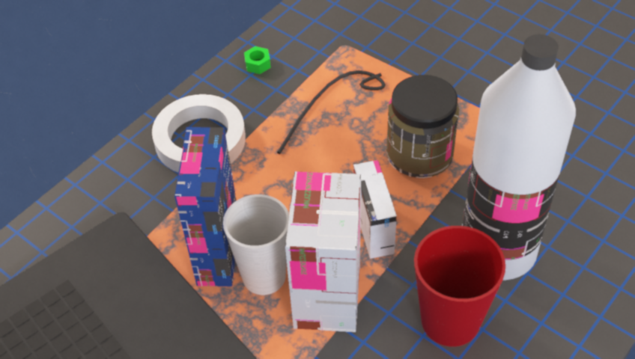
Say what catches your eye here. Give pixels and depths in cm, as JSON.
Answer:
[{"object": "nut", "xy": [257, 55], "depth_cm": 125.4}]

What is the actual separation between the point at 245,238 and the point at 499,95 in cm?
32.6

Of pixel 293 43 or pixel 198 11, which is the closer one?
pixel 293 43

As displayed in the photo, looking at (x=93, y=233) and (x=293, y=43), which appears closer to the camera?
(x=93, y=233)

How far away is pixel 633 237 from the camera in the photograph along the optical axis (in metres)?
1.059

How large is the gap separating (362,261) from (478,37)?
1.319ft

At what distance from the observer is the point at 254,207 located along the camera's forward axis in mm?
988

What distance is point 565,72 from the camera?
4.022 feet

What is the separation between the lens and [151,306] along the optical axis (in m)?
1.007

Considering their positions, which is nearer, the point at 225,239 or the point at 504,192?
the point at 504,192

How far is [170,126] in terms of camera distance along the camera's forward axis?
116.4 centimetres

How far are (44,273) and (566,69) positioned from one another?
2.325 ft

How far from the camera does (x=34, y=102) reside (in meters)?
2.335

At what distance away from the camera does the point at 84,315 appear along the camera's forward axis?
100.1 centimetres

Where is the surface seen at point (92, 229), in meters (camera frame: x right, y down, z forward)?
(-0.260, 0.058, 1.075)

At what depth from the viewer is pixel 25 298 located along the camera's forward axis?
101.9 centimetres

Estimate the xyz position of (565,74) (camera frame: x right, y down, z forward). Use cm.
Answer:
(32.7, -13.9, 122.4)

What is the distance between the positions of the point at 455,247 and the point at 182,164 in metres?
0.291
